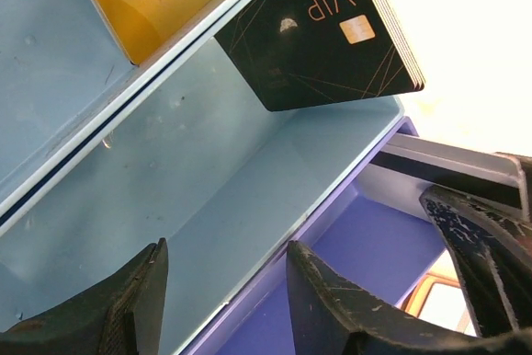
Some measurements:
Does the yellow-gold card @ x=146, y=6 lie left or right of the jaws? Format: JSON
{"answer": "left"}
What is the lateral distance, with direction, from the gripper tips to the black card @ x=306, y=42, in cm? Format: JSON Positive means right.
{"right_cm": 3.1}
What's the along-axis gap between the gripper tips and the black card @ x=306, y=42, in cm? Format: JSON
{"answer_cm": 6.1}
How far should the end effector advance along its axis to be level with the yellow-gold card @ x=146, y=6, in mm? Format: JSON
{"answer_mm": 71}
